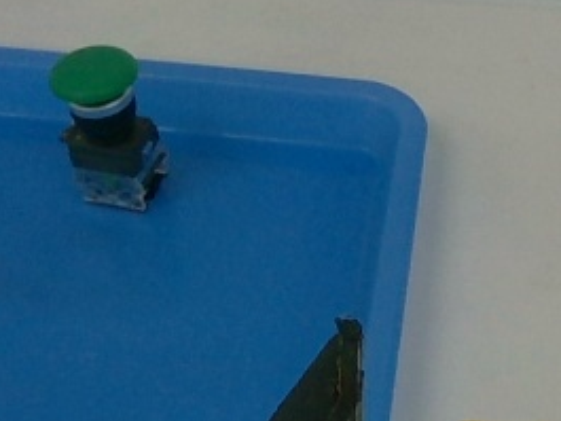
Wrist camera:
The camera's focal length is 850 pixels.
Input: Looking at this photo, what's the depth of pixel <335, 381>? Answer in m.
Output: 0.087
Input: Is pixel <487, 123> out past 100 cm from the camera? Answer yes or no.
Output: no
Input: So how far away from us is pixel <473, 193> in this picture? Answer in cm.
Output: 43.2
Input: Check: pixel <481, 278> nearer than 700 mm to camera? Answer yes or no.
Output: yes
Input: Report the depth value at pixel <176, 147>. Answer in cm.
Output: 46.7
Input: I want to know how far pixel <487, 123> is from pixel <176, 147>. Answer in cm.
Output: 17.2
